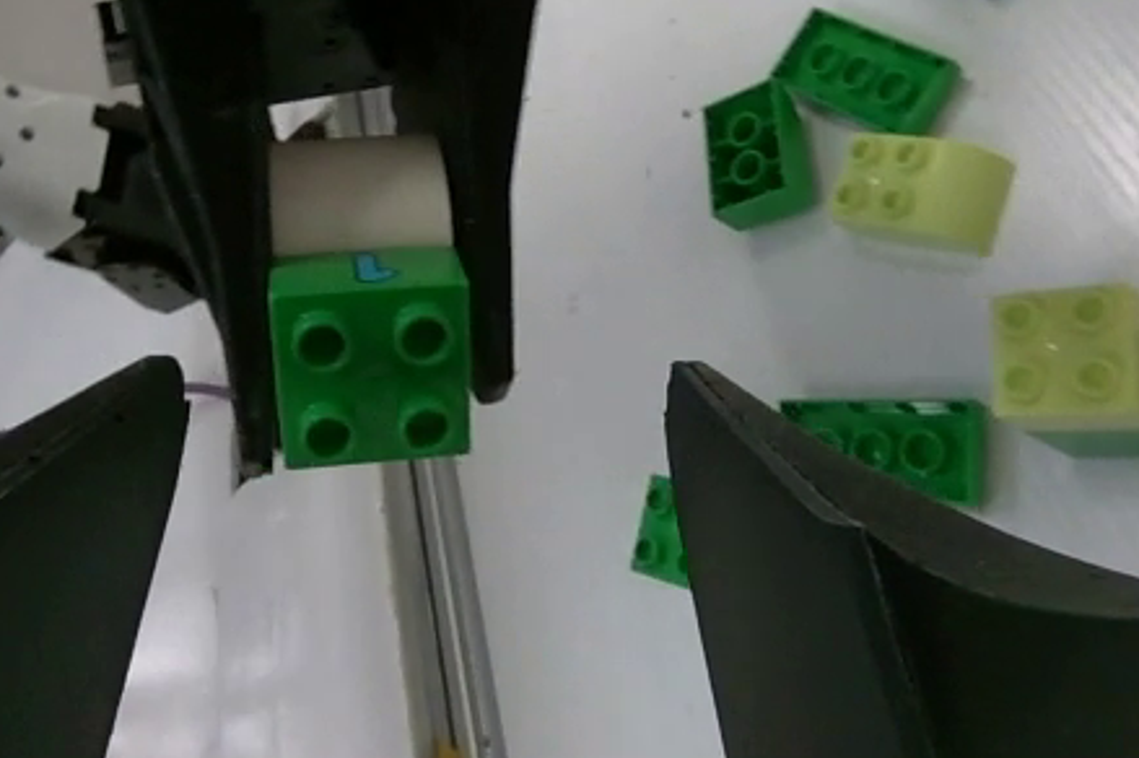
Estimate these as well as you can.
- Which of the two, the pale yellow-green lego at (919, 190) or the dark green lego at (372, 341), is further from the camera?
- the pale yellow-green lego
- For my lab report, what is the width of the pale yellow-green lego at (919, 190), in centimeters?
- 3.5 cm
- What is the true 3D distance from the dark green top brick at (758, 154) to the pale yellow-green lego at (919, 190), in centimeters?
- 6.2 cm
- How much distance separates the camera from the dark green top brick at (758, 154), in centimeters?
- 36.8 cm
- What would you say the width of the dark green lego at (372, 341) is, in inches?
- 1.2 in
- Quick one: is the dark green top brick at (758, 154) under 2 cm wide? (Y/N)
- N
